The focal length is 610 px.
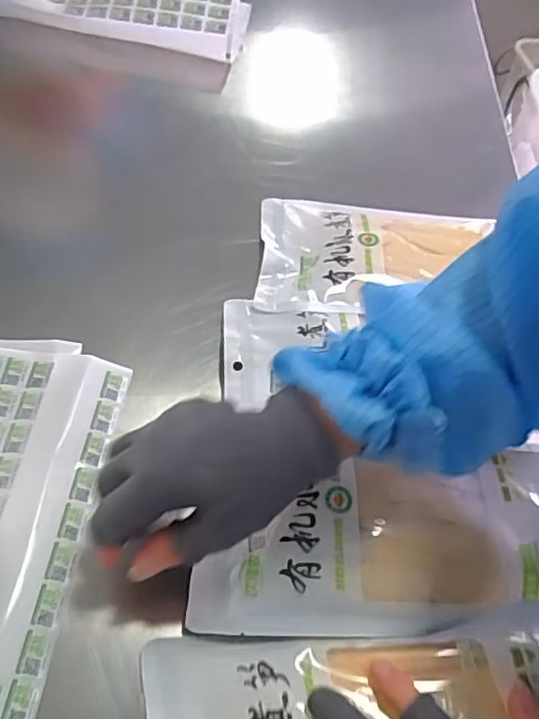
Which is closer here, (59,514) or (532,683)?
(532,683)

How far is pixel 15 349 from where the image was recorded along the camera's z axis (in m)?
0.471

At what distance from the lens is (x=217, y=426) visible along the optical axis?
329 millimetres

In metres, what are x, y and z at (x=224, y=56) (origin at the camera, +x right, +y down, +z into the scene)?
(-0.057, -0.353, 0.751)

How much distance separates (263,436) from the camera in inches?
12.53

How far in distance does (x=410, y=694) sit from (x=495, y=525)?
0.131 m

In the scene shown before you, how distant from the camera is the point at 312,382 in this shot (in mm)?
330

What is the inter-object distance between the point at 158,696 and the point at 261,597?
0.083 m

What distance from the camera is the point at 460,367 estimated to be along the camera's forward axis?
1.058ft

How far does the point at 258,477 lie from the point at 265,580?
0.100 meters

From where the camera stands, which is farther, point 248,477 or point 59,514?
point 59,514

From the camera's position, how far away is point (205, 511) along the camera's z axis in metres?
0.306

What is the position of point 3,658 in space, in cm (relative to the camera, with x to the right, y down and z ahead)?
(-15.6, 17.6, 33.5)

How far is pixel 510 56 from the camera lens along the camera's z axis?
223.4 cm

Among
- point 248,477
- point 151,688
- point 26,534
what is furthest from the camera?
point 26,534

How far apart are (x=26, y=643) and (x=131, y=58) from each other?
0.679 metres

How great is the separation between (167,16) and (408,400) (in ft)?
2.038

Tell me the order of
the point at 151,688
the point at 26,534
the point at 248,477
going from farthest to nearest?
the point at 26,534
the point at 151,688
the point at 248,477

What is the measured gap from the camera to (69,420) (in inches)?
17.18

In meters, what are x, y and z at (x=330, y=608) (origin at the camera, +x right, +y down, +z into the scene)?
(0.036, 0.155, 0.373)

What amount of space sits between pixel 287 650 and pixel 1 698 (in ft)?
0.548

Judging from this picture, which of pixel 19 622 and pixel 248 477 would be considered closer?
pixel 248 477

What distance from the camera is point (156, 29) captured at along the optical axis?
74.1 centimetres
